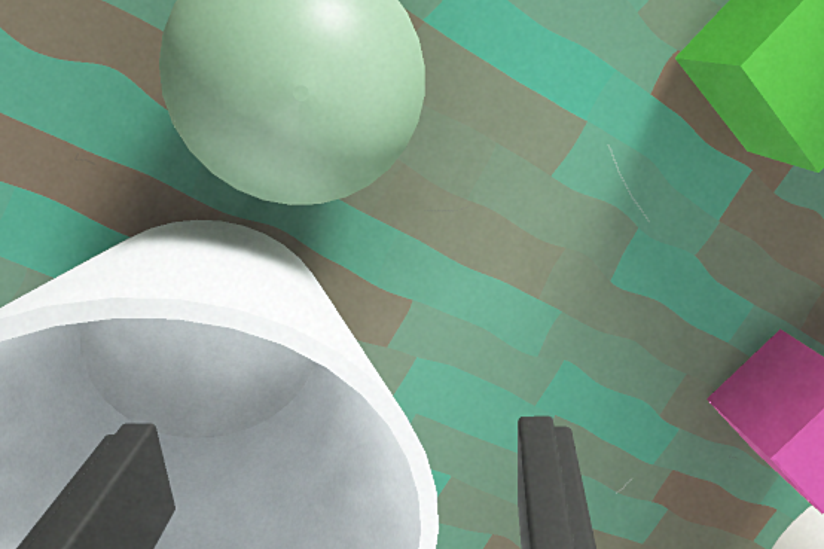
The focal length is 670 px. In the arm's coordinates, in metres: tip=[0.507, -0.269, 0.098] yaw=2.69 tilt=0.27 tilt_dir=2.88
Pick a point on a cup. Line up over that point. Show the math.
Cup: pixel (220, 415)
Spot straight below the gripper: (326, 329)
Gap right in the image ≈ -0.030 m
Gap up in the image ≈ -0.043 m
Image right, in the arm's axes = (cos(yaw), sin(yaw)) = (cos(2.69), sin(2.69)) = (-0.900, 0.436)
Image up, in the arm's axes = (-sin(yaw), cos(yaw)) = (-0.436, -0.900)
Move = gap right × image right + gap up × image up = -0.030 × (-0.900, 0.436) + (-0.043) × (-0.436, -0.900) = (0.046, 0.026) m
Goal = tip + move = (0.507, -0.269) + (0.046, 0.026) = (0.553, -0.243) m
Length of the move = √(0.046² + 0.026²) = 0.053 m
Lined up before the move (within 0.02 m)? 0.053 ≥ 0.02, so no
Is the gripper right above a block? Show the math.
Block: pixel (803, 54)
Spot straight below the gripper: (326, 329)
Gap right in the image ≈ 0.120 m
Gap up in the image ≈ 0.048 m
Image right, in the arm's axes = (cos(yaw), sin(yaw)) = (cos(2.69), sin(2.69)) = (-0.900, 0.436)
Image up, in the arm's axes = (-sin(yaw), cos(yaw)) = (-0.436, -0.900)
Move = gap right × image right + gap up × image up = 0.120 × (-0.900, 0.436) + 0.048 × (-0.436, -0.900) = (-0.129, 0.009) m
Goal = tip + move = (0.507, -0.269) + (-0.129, 0.009) = (0.378, -0.260) m
Length of the move = √((-0.129)² + 0.009²) = 0.129 m
Lined up (within 0.02 m)? 0.129 ≥ 0.02, so no
